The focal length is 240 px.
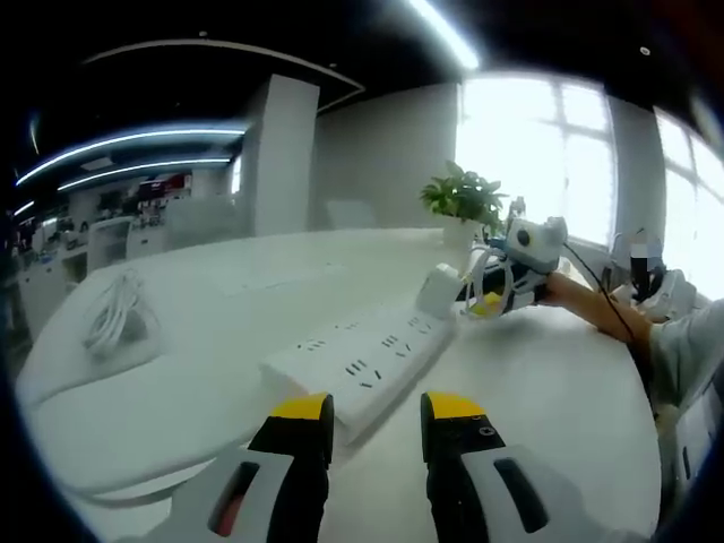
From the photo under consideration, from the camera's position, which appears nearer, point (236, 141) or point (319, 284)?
point (319, 284)

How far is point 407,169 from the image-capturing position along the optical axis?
261.3 centimetres

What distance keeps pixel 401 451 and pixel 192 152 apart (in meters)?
5.234

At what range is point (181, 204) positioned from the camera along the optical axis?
0.778 metres

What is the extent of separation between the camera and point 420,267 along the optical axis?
563 millimetres

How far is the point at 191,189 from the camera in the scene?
3.494m

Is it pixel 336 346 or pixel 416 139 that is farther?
pixel 416 139

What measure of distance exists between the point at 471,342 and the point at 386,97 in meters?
3.425

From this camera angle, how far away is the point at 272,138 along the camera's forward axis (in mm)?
2212

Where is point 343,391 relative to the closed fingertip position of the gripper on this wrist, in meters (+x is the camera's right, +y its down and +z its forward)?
(-0.015, 0.017, 0.014)

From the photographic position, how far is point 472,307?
0.262m

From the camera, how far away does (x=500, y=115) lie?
5.622 ft

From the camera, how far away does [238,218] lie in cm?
95.8

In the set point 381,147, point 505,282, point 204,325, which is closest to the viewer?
point 204,325

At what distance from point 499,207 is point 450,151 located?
1.790m

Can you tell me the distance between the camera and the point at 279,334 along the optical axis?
0.240m

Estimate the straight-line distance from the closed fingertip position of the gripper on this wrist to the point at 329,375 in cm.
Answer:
3.8

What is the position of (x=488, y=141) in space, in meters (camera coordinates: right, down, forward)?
(1.179, -1.439, 1.912)

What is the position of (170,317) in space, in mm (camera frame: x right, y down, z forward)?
(-265, 44, 232)

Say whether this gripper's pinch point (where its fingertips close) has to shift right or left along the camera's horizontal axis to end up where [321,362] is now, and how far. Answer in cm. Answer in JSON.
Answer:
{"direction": "left", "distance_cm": 3.3}

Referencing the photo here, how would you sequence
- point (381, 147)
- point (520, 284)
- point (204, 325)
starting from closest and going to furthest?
point (204, 325) → point (520, 284) → point (381, 147)

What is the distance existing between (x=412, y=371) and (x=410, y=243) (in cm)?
78.4

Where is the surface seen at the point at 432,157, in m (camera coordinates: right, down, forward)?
(0.686, -1.417, 2.372)

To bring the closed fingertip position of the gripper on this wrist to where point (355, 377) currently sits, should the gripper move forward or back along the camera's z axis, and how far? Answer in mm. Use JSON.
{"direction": "forward", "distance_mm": 29}

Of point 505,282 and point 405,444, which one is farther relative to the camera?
point 505,282

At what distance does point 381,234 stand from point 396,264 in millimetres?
558

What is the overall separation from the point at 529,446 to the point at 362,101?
12.690 feet
